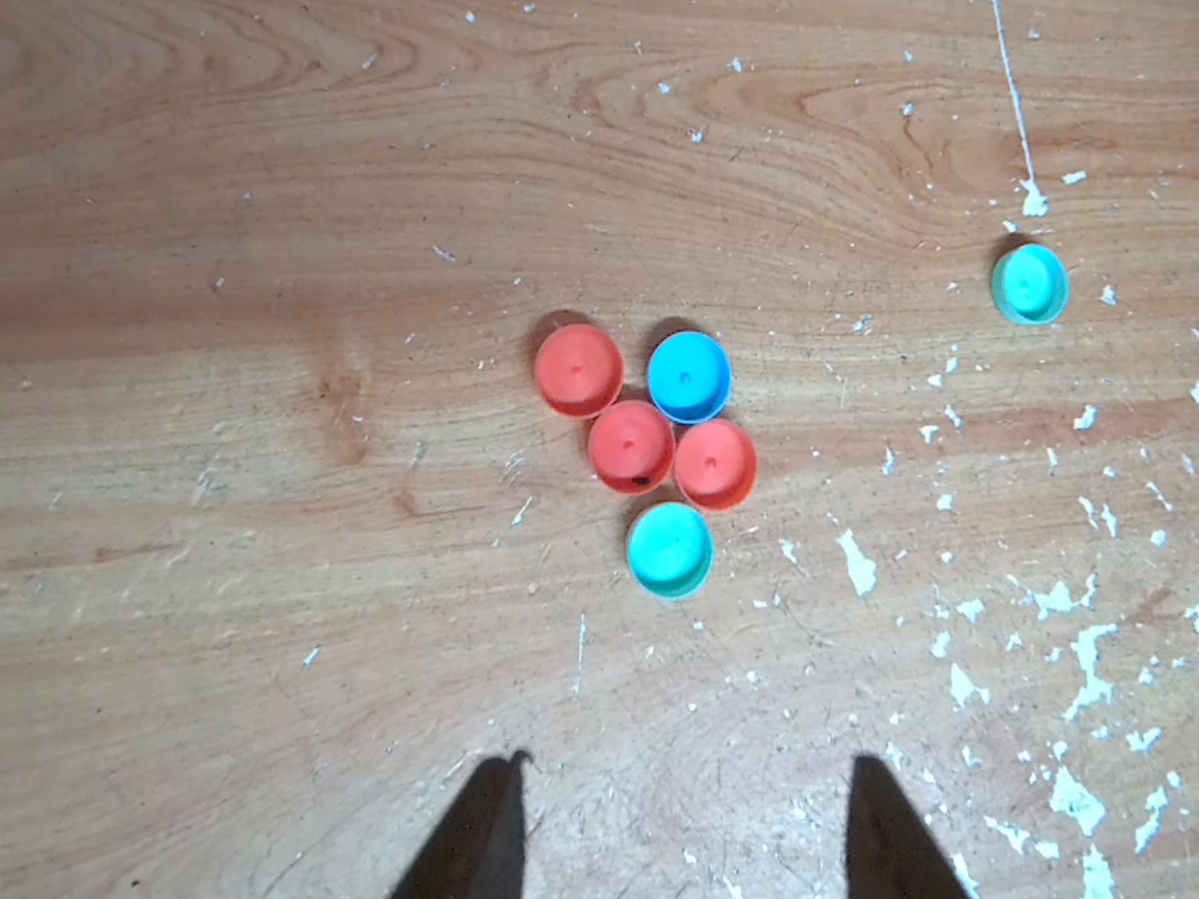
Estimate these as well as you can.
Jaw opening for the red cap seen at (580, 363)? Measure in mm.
Best guess: 26 millimeters.
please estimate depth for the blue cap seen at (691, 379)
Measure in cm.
I'd estimate 25.1 centimeters.
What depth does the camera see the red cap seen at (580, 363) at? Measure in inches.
9.6 inches, roughly.
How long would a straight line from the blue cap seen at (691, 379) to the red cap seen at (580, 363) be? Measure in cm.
Straight line: 3.5 centimeters.
